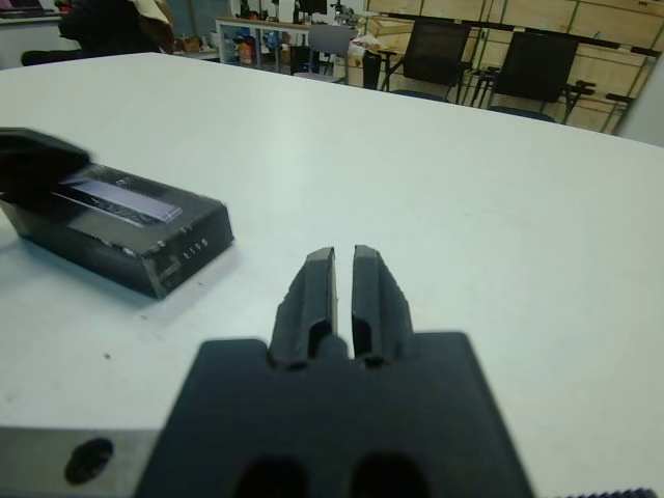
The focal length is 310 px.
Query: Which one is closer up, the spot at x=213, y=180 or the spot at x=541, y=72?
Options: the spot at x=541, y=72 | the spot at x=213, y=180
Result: the spot at x=213, y=180
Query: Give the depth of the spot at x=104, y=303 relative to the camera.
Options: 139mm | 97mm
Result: 139mm
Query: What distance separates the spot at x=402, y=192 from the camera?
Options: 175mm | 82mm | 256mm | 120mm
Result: 256mm
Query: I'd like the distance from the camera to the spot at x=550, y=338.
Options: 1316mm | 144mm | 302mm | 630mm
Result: 144mm
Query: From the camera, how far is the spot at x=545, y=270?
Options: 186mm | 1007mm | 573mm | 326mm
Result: 186mm
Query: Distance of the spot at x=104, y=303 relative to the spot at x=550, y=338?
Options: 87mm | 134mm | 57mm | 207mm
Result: 207mm
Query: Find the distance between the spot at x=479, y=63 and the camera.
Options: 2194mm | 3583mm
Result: 2194mm
